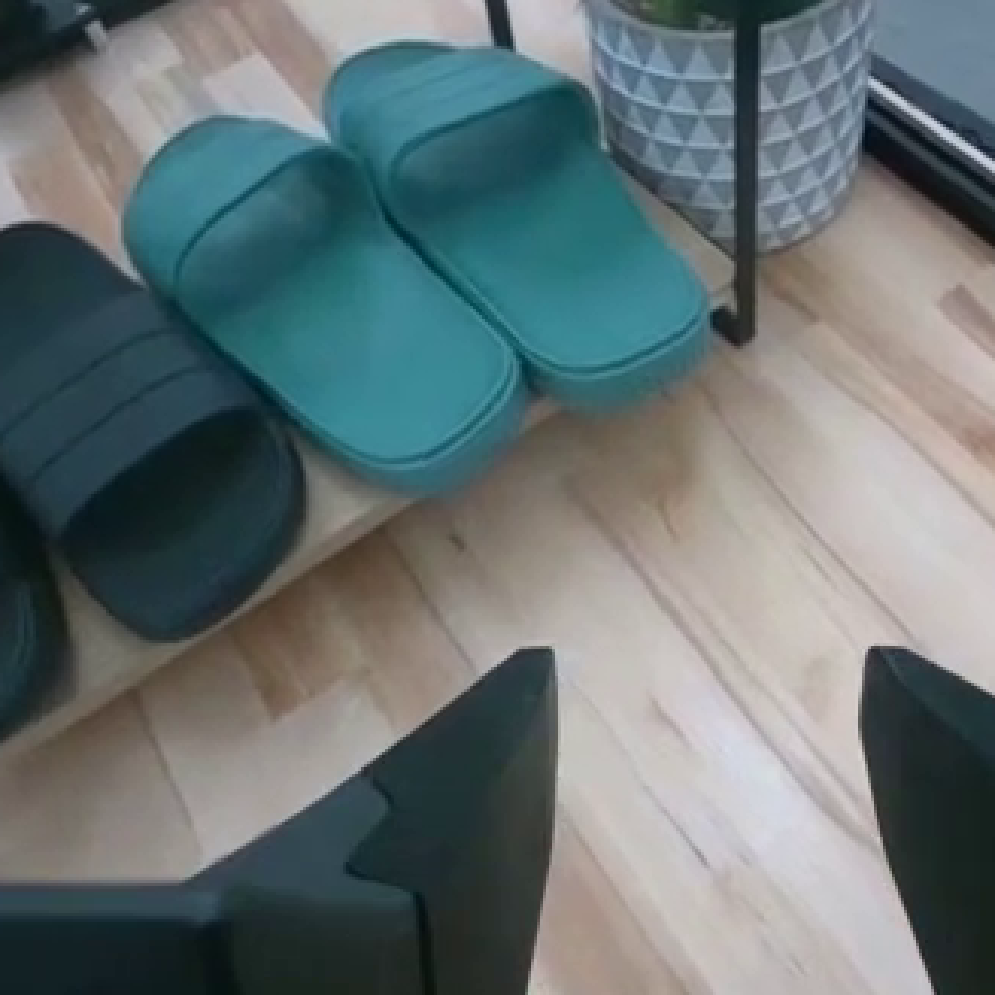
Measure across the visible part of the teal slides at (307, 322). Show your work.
True size: about 8.8 cm
Opposite edges: (253, 377), (397, 233)
Apparent size = sqrt((397 - 253)^2 + (377 - 233)^2) = 204 px
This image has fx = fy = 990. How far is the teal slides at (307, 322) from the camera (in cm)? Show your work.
Depth = focal length * true size / apparent size = 990 * 8.8 / 204 = 42.7 cm
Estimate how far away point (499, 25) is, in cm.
51.0
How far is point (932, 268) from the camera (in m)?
0.485
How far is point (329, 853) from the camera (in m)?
0.062
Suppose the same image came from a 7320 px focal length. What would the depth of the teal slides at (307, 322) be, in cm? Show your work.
Depth = focal length * true size / apparent size = 7320 * 8.8 / 204 = 315.8 cm
